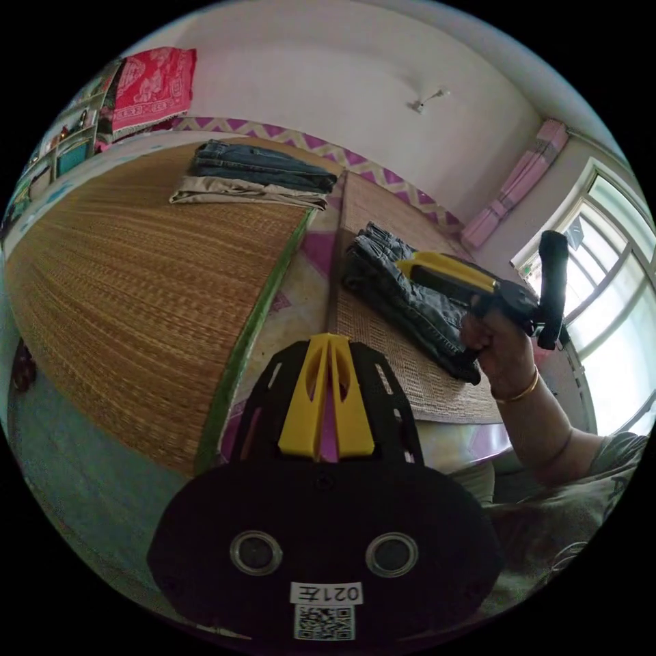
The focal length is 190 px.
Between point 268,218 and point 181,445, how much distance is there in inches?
16.27

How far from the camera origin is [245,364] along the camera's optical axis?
195 mm

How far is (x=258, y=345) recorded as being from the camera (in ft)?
0.756

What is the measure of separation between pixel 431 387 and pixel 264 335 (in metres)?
0.287

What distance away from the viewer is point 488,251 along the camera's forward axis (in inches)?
54.55

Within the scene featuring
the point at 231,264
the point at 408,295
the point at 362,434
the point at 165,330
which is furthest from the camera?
the point at 408,295

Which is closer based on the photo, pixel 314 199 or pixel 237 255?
pixel 237 255

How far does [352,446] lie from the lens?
2.45 inches

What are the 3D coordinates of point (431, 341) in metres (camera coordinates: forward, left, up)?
(0.346, -0.193, -0.013)

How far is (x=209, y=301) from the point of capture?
0.205 metres

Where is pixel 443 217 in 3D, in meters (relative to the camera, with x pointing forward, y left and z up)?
(1.625, -1.176, 1.235)

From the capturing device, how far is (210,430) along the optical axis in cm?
14.0

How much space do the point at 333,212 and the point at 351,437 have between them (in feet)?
2.153

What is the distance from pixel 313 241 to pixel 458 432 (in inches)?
19.28

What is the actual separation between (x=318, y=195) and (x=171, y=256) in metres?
0.408

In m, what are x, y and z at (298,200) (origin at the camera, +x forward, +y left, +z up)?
(0.433, 0.086, 0.351)

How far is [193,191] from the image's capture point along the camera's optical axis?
10.70 inches

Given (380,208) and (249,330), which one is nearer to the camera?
(249,330)

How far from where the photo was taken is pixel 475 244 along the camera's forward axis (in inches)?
58.25

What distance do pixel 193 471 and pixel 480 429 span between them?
48.1 cm

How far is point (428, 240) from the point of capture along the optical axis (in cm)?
93.5

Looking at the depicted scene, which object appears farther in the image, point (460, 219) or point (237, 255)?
point (460, 219)

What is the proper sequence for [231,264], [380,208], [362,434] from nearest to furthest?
[362,434], [231,264], [380,208]
